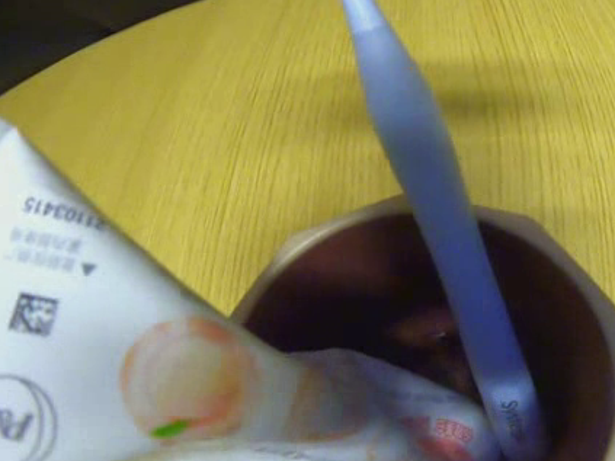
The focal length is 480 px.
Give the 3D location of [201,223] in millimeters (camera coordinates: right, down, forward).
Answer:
(-57, -6, 249)

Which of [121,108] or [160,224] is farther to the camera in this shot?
[121,108]

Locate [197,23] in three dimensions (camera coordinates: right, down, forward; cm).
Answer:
(-10.4, -20.5, 36.4)

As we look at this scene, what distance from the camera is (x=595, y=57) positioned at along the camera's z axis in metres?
0.211

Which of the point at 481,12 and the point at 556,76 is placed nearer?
the point at 556,76

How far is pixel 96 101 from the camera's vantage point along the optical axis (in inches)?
14.44

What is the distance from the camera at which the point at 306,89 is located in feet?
0.880

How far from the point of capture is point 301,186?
234 millimetres

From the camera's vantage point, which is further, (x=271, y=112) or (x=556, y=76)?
(x=271, y=112)

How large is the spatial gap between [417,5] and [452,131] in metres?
0.133

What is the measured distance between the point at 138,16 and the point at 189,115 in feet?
0.663

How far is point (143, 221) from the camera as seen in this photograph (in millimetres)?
268

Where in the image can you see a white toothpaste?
(66,370)

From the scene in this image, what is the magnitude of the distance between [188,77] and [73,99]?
153mm

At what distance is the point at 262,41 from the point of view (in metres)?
0.312

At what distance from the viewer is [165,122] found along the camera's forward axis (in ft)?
1.002

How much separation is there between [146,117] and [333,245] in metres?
0.269

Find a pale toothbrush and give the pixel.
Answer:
(413, 137)

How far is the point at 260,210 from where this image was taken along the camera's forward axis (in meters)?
0.237
